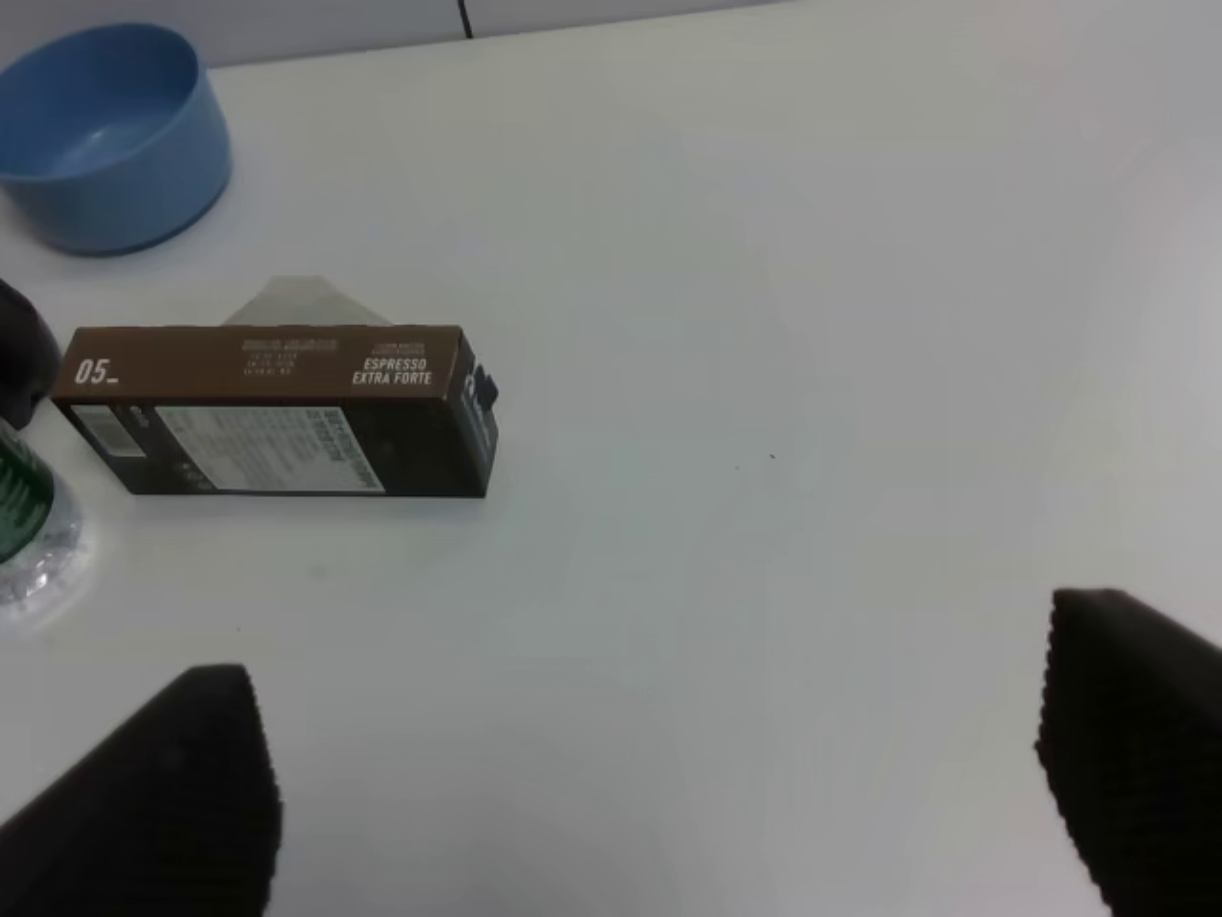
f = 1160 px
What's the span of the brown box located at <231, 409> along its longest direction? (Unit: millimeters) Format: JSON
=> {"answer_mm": 150}
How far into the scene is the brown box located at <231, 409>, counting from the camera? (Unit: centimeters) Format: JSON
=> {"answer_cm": 40.8}
